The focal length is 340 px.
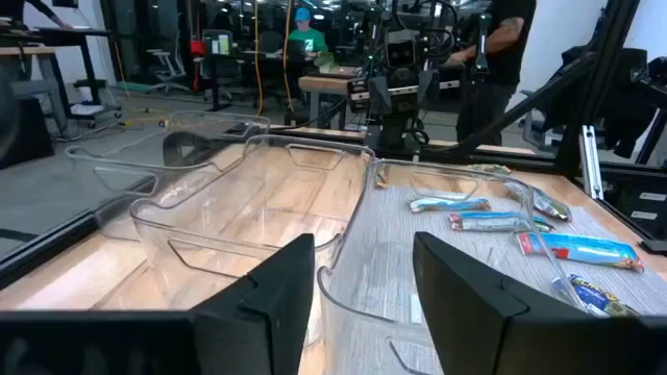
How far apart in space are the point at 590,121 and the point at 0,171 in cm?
344.9

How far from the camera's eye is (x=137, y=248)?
0.377 meters

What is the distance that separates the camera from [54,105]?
10.051 feet

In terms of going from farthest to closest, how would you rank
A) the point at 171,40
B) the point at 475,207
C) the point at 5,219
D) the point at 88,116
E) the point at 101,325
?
1. the point at 171,40
2. the point at 88,116
3. the point at 5,219
4. the point at 475,207
5. the point at 101,325

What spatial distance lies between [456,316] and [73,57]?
4.759 meters

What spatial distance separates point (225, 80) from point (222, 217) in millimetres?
3739

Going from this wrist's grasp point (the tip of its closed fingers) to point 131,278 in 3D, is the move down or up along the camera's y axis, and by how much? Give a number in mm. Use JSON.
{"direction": "down", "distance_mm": 68}

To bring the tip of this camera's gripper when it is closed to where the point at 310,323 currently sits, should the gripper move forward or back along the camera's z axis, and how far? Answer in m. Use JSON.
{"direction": "forward", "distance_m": 0.186}

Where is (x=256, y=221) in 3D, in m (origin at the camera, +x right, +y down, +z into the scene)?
(-0.108, 0.041, 0.461)

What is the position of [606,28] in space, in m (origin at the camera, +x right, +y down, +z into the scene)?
(0.471, -0.284, 0.583)

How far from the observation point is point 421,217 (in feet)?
1.630

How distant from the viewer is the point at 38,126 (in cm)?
273.1

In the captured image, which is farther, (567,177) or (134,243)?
(567,177)

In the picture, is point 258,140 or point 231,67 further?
point 231,67

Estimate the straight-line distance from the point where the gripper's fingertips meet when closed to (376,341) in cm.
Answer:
20.6

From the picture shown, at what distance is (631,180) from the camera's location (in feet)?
2.225

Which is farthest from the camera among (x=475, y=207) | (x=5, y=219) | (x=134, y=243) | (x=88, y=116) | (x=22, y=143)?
(x=88, y=116)

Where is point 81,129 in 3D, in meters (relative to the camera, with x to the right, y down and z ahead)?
(-2.529, -0.613, 3.318)

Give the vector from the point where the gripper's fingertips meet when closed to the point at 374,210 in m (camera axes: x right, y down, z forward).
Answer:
(0.047, 0.010, 0.397)

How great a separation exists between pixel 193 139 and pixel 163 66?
4284 mm

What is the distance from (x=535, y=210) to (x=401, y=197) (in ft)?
0.693

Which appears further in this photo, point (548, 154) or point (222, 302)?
point (548, 154)

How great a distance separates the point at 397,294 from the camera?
338mm

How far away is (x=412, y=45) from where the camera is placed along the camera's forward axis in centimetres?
52.0

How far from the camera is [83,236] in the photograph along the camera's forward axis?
38.9cm

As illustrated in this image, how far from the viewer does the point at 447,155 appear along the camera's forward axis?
0.733 m

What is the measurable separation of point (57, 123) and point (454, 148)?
377.1 cm
